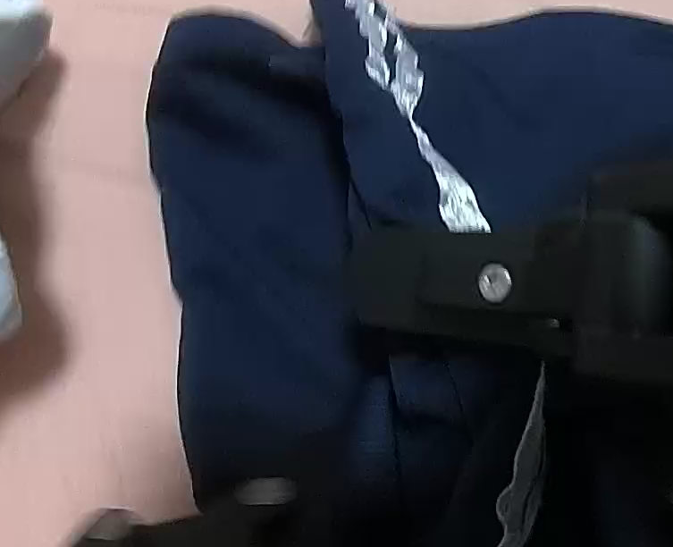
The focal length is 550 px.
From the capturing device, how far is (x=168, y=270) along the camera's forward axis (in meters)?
0.140

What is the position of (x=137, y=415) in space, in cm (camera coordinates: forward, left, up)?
(12.5, 5.0, -3.4)

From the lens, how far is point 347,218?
5.48 inches

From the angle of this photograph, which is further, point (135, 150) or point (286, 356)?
point (135, 150)

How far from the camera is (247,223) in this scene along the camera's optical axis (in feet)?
0.456

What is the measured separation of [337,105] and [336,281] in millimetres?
47

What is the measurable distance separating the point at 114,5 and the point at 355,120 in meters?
0.109

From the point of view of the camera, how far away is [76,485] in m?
0.116

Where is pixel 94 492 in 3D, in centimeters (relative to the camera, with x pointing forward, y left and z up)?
(11.7, 6.1, -5.1)

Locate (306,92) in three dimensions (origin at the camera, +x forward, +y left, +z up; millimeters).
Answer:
(150, 10, 50)

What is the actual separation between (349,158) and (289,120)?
0.075ft

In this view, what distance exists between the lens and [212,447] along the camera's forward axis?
0.397 ft

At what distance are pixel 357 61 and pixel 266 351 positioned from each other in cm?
8.1

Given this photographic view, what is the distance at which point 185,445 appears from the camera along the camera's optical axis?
4.87 inches

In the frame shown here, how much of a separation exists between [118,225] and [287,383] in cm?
6.3

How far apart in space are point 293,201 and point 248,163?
0.055 feet

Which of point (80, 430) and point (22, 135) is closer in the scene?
point (80, 430)

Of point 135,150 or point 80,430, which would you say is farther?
point 135,150

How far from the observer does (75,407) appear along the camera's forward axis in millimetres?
123

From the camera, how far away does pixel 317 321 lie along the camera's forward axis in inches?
5.16

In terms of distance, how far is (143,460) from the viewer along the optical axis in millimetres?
121
